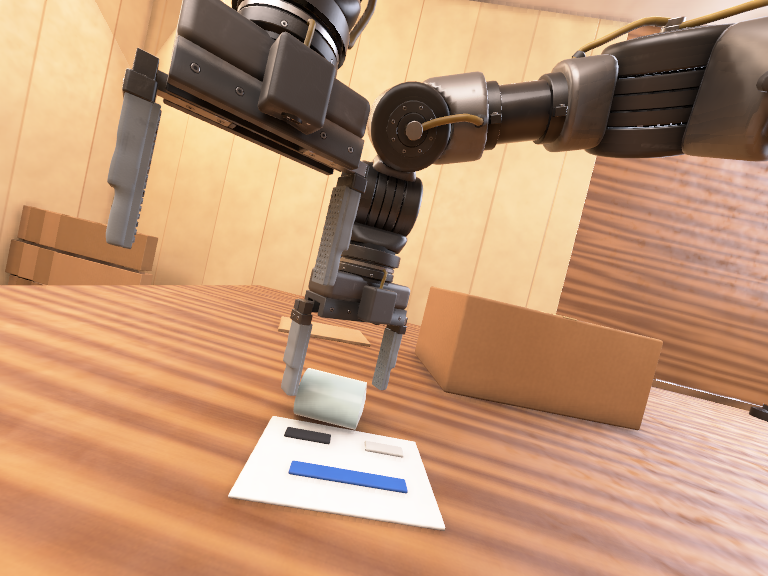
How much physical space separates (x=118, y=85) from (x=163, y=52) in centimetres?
32.5

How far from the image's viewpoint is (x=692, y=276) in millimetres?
1558

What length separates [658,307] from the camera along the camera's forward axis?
1577 mm

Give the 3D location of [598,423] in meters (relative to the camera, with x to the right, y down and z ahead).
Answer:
(0.404, 0.255, 0.593)

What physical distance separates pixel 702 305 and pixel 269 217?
90.19 inches

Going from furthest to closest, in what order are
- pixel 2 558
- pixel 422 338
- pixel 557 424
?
pixel 422 338, pixel 557 424, pixel 2 558

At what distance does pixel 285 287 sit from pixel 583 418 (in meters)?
1.54

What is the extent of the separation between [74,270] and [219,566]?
1816mm

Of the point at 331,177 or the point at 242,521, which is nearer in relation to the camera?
the point at 242,521

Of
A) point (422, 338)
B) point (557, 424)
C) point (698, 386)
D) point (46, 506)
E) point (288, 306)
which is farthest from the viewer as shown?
point (698, 386)

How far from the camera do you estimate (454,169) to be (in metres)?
1.68

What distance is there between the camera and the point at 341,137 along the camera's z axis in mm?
207

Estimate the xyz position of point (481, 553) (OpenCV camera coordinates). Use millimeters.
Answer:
(69, 188, 223)

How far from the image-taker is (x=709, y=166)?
154.6cm

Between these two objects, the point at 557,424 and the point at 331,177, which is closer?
the point at 557,424

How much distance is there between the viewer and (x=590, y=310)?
161.2 cm

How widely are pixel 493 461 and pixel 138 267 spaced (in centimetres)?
163.2

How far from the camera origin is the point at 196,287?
40.27 inches

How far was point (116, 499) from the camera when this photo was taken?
198 millimetres

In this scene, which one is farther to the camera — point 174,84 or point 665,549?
point 665,549

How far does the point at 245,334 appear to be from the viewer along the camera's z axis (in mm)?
624

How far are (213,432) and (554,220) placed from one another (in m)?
1.76

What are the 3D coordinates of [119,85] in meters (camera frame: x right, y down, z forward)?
(-1.503, -1.150, 1.789)
